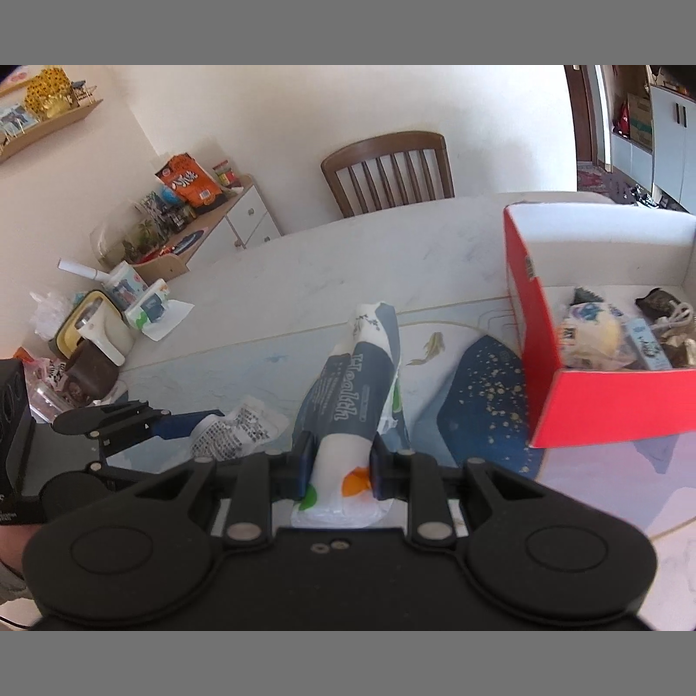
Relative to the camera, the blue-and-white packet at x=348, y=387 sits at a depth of five inches.
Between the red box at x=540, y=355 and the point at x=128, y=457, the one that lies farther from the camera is the point at x=128, y=457.
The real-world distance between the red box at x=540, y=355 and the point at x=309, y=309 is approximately thirteen inches.
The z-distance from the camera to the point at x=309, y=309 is eighteen inches.
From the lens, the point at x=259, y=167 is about forty-two inches away.
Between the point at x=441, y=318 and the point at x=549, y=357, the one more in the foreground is the point at x=549, y=357.
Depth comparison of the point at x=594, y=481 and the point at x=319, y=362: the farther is the point at x=319, y=362.
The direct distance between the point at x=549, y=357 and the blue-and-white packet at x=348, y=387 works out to five inches.
